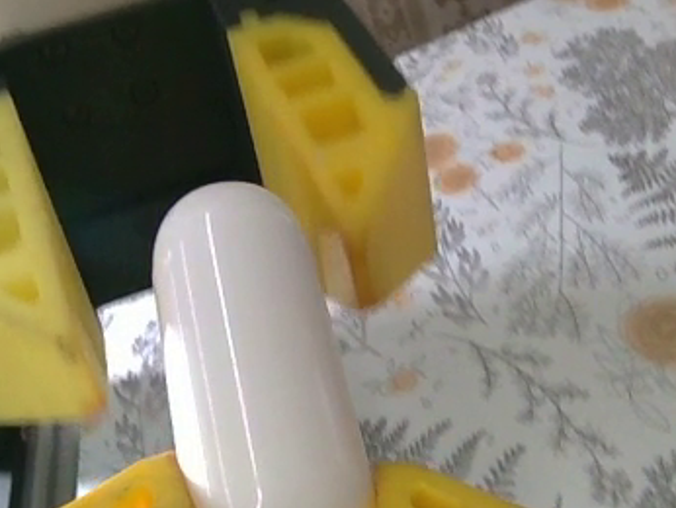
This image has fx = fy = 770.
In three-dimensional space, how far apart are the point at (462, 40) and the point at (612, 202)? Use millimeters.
244mm
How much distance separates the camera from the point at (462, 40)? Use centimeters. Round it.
64cm
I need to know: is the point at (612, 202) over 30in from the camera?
no
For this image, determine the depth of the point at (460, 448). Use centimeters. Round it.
37cm
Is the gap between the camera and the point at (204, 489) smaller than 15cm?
yes
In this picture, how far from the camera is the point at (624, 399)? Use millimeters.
362mm
